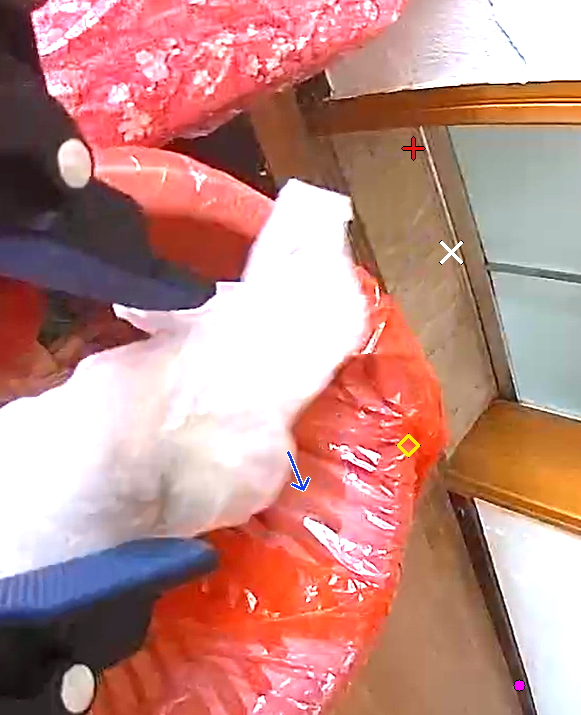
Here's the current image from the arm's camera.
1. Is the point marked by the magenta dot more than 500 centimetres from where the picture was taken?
No
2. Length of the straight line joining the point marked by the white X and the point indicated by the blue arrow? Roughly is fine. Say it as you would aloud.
One hundred twenty-five centimetres
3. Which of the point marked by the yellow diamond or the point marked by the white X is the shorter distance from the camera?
The point marked by the yellow diamond
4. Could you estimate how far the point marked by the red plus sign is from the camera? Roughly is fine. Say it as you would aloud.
One hundred thirty-three centimetres
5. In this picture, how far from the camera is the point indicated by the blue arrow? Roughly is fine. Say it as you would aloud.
Thirty-three centimetres
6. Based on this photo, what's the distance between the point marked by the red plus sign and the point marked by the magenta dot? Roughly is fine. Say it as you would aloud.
Two hundred seventeen centimetres
